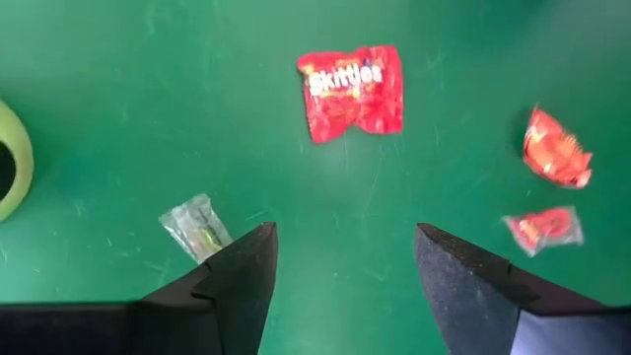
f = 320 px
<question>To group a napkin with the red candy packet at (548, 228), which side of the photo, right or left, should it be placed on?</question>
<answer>Right</answer>
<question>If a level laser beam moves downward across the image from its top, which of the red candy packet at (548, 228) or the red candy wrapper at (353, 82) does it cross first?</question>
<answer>The red candy wrapper</answer>
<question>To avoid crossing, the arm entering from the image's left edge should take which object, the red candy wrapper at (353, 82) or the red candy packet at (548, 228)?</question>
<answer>The red candy wrapper</answer>
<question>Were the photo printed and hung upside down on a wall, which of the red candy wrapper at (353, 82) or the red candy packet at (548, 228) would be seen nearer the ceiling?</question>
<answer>The red candy packet</answer>
